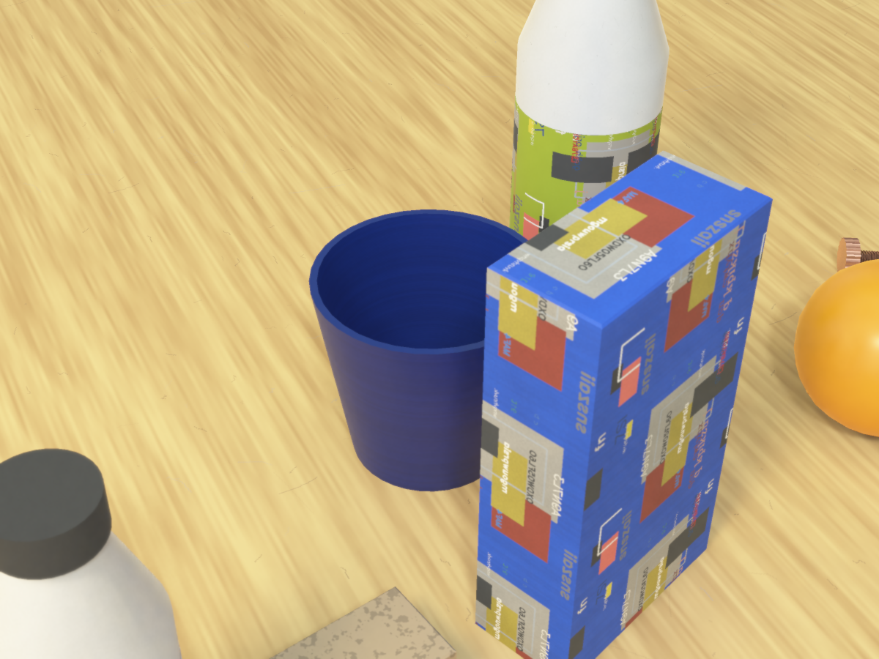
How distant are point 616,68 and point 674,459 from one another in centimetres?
15.7

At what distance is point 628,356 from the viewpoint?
1.279ft

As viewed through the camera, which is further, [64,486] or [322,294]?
[322,294]

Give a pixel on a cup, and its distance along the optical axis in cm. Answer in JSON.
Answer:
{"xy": [414, 306], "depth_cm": 56.8}

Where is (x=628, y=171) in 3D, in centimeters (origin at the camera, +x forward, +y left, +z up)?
(54.9, -7.6, 6.3)

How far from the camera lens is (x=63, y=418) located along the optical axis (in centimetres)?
57.5

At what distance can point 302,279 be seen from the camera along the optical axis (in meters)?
0.65

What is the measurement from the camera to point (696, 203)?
1.364ft

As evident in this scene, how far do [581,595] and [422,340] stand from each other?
0.543ft

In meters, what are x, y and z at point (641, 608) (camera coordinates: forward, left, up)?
(0.493, -0.073, -0.101)

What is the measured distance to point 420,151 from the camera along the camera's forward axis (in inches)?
29.20

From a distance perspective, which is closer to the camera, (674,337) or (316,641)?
(674,337)

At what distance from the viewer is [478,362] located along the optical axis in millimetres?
489

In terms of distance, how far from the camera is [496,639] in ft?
1.60

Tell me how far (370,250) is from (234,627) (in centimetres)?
15.7

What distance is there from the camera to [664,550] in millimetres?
485

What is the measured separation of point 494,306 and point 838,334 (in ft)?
0.65

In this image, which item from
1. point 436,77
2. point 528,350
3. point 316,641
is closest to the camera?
point 528,350
